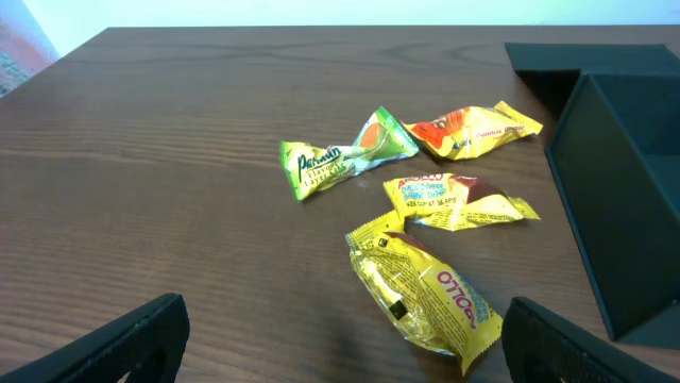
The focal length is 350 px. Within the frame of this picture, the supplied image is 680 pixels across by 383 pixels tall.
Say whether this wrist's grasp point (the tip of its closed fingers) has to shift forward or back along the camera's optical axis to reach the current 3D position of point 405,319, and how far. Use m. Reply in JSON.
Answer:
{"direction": "forward", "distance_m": 0.117}

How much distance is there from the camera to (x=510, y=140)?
330 mm

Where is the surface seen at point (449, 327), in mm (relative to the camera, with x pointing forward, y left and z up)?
(194, -61, -76)

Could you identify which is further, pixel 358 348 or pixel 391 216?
pixel 391 216

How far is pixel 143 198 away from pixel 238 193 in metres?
0.089

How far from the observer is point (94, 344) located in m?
0.065

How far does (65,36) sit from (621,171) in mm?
937

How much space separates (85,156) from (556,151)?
470mm

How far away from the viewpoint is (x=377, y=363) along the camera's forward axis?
0.208 metres

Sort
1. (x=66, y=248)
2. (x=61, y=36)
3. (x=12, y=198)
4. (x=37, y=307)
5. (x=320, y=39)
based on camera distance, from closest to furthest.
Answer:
(x=37, y=307)
(x=66, y=248)
(x=12, y=198)
(x=320, y=39)
(x=61, y=36)

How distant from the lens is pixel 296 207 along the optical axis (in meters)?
0.298

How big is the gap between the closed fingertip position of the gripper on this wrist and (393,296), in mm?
130

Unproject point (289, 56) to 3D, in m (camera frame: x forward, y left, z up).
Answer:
(0.497, 0.077, 0.195)

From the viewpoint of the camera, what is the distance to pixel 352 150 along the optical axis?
0.297 metres

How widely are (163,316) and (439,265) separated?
168mm

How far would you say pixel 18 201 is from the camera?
1.062ft

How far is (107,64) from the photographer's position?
519 millimetres

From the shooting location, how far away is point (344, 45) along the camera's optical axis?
51.5 centimetres

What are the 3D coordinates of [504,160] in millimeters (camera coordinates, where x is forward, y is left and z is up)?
(323, -152, 30)

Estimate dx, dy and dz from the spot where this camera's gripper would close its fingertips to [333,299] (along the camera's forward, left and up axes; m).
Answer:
(0.143, 0.006, -0.040)

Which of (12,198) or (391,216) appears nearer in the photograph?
(391,216)

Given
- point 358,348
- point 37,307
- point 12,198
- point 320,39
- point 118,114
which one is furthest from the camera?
point 320,39

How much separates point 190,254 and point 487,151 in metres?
0.280

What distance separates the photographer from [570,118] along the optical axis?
0.948 ft

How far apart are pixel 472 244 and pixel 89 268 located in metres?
0.297

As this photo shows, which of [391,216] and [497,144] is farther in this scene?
[497,144]

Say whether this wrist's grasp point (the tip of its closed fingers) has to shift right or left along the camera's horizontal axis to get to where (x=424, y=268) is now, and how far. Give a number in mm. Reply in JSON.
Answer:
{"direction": "right", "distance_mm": 51}
